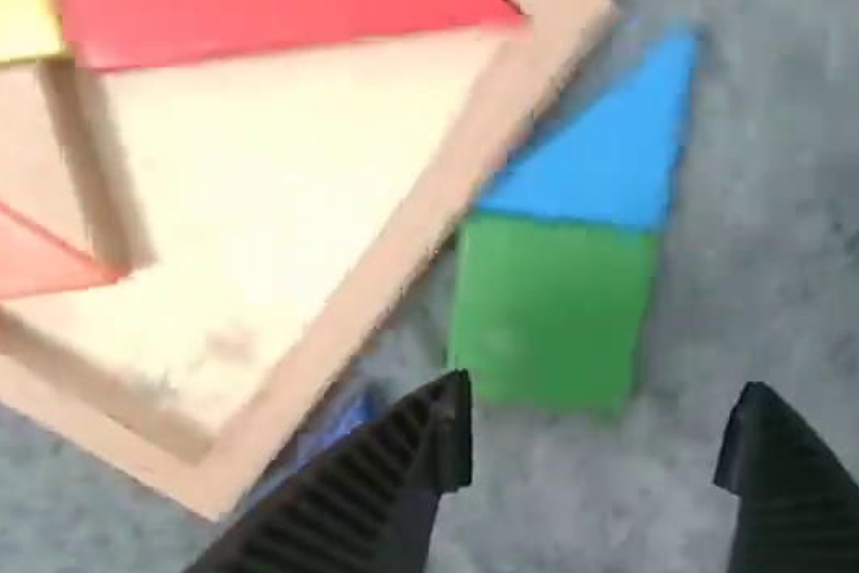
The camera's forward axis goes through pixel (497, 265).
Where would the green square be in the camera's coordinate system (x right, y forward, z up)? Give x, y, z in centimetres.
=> (1.0, 13.6, -0.5)
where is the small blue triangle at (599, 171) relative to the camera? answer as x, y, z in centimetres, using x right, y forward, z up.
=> (1.8, 12.9, 1.7)
